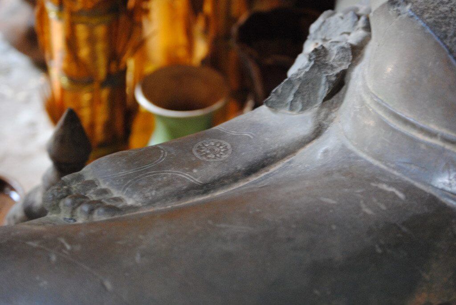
**Question:** how long is the thing, the dharma wheel engraving near (212, 150)
Use mm.
**Answer:** 43

**Question:** I'd like the distance from the camera to the dharma wheel engraving near (212, 150). Use mm.
**Answer:** 889

**Question:** Sanity check: how long is the white cup rim near (173, 112) really (mm)?
**Answer:** 151

**Question:** Distance of the white cup rim near (173, 112) from the lens (mm)?
**Answer:** 1400

